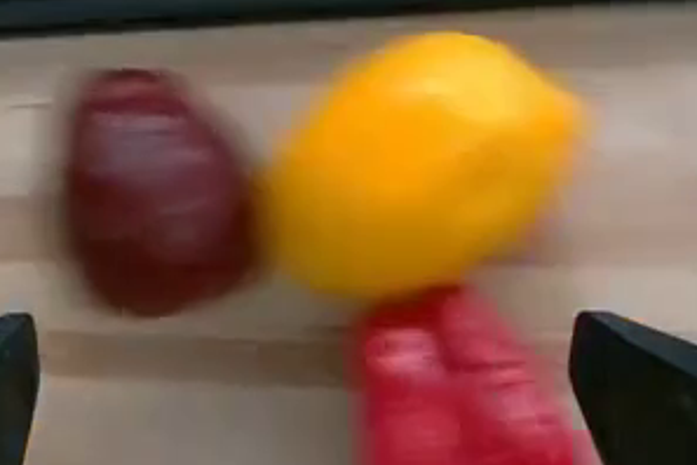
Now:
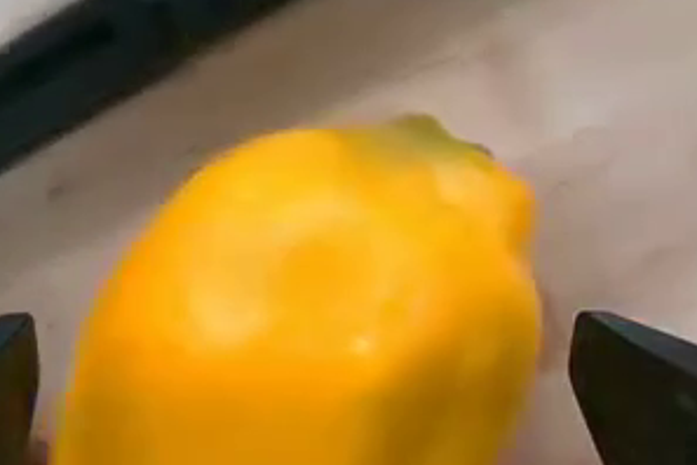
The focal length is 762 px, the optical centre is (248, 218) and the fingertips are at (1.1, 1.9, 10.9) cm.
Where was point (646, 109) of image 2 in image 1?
[651, 154]
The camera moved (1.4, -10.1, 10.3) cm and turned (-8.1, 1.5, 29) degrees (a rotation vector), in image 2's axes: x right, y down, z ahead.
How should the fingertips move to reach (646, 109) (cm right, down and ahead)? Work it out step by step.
Match in image 1: (651, 154)
Lens distortion: small
Without the rotation = (651, 154) rotated by (8.1, -1.5, -29) degrees = (532, -140)
Shift in y = -140 - 109 = -249 px
Pixels from centre = -140 - 218 = -358 px
Depth = (focal length * move down - pixels from centre * move ahead) / shift = (762 * (-10.1) - (-358) * 10.3) / (-249) = (-7696.2 - (-3687.4)) / (-249) = -4008.8 / (-249) = 16.1 cm
Right of the camera = (x - centre x) * depth / focal length = (646 - 248) * 16.1 / 762 = 8.4 cm
Down from the camera = (y - centre y) * depth / focal length = (109 - 218) * 16.1 / 762 = -2.3 cm
From the fingertips = (right, down, depth) - fingertips = (8.4, -2.3, 16.1) - (1.1, 1.9, 10.9) = (7.3, -4.2, 5.2) cm
Would the fingertips close on that exact spot? no
